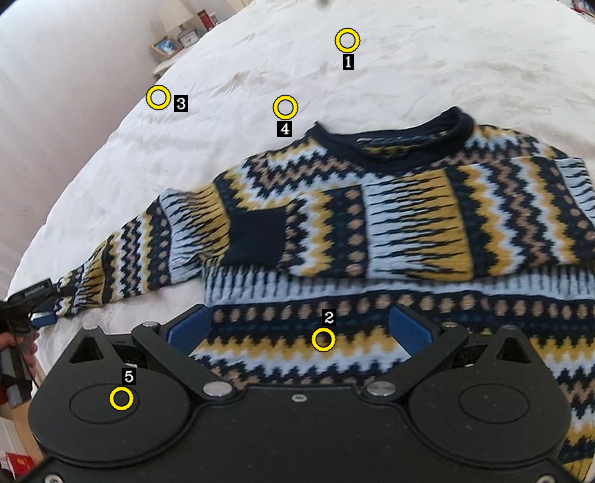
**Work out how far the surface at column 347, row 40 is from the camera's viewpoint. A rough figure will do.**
Roughly 17 in from the viewpoint.

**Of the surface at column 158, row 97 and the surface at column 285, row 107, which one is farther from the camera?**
The surface at column 158, row 97 is further away.

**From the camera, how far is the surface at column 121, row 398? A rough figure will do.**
It's about 2 in away.

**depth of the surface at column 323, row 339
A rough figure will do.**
It's 9 in away.

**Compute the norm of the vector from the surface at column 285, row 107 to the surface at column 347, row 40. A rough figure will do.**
Best guess: 10 in.

